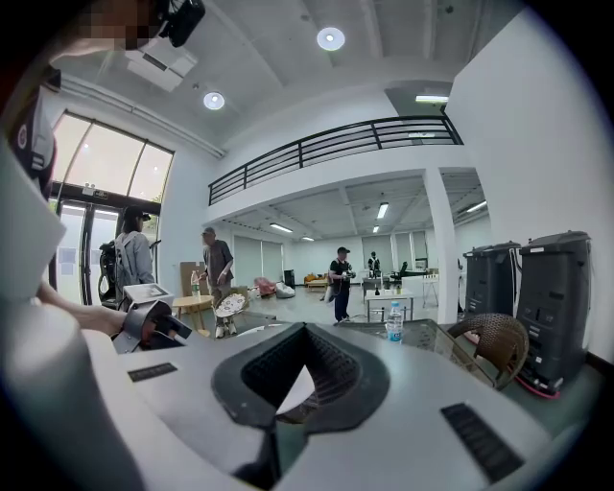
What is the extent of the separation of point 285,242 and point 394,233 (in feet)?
14.936

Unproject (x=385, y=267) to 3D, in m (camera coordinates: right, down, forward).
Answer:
(3.132, 0.630, 5.477)

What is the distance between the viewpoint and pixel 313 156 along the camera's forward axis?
8.156 feet

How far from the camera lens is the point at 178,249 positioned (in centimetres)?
278.5

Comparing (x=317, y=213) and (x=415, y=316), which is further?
(x=317, y=213)

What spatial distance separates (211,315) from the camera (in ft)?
8.992

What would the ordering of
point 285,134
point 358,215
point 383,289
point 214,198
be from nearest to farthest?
point 383,289 < point 285,134 < point 214,198 < point 358,215

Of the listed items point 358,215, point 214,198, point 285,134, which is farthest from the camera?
point 358,215

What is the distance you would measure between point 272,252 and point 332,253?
8.172 ft

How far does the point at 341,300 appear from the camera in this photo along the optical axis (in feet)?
8.647

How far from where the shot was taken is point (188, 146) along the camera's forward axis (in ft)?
9.291

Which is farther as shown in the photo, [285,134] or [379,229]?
[379,229]

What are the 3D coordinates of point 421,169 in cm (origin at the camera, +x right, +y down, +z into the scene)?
(170.3, -123.8, 167.5)

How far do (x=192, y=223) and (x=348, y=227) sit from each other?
5100 millimetres

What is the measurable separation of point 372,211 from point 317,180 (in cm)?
257.0

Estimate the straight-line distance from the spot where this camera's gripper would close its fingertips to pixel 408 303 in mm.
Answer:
2374

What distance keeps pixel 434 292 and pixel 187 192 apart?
687.0cm

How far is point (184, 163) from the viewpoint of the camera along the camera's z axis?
2.824 m

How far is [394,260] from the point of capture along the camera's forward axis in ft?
17.371

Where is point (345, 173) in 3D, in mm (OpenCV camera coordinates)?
(594, -1237, 2081)

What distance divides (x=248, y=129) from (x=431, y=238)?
722.1cm

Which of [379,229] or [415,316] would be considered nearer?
[415,316]

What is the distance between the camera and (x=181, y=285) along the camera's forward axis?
2679mm

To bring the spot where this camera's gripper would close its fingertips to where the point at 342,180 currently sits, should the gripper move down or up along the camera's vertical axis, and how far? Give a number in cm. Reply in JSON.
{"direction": "up", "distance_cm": 117.1}

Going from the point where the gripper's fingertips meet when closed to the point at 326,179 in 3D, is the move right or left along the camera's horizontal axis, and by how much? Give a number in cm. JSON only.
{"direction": "right", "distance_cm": 30.7}

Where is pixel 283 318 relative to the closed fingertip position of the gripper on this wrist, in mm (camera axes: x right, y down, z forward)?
(-574, 1538, 3118)

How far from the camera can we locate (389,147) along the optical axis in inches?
78.50
